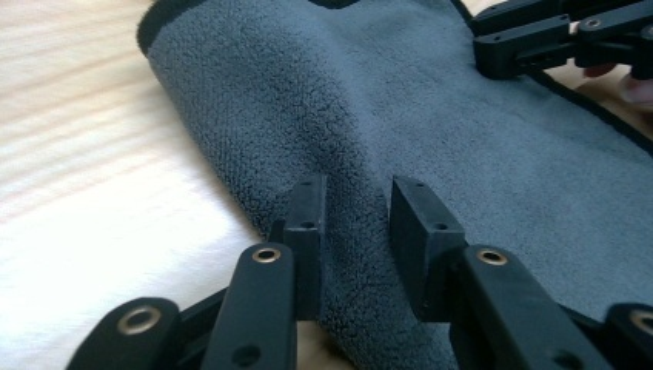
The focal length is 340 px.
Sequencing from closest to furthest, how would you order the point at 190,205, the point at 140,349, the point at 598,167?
the point at 140,349
the point at 190,205
the point at 598,167

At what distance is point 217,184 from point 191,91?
1.17 inches

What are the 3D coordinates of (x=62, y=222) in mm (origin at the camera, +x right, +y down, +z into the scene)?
(-79, 11, 98)

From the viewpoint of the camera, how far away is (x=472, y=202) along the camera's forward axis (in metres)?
0.123

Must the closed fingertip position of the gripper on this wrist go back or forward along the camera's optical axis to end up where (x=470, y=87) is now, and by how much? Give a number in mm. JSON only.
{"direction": "forward", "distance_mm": 53}

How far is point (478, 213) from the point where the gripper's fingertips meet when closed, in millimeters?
46

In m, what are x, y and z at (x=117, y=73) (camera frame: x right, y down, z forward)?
(-0.082, -0.044, 0.131)

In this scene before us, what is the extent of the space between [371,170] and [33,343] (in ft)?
0.328

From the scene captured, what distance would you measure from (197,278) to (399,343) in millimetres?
60

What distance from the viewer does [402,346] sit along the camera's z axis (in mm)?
85

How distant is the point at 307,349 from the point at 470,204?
7.7 centimetres

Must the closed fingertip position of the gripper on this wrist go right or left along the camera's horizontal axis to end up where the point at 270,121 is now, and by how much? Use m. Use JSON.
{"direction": "left", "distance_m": 0.027}

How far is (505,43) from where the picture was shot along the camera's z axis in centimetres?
15.9

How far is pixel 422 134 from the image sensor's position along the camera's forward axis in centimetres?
13.7

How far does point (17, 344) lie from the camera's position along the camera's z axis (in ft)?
0.270

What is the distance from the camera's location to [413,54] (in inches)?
6.49

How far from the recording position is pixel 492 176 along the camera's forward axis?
0.448ft

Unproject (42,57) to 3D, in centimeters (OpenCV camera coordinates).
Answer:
(-10.8, -4.8, 12.6)

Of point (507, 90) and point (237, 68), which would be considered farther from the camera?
point (507, 90)

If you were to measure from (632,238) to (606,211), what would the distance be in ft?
0.044

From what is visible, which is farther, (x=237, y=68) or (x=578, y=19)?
(x=578, y=19)

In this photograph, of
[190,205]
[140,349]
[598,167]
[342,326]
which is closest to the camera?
[140,349]

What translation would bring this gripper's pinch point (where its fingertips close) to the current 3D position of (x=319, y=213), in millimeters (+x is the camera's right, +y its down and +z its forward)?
(-11, -1, -36)

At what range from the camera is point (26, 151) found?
107 millimetres

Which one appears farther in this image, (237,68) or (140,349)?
(237,68)

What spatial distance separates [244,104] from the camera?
4.01 inches
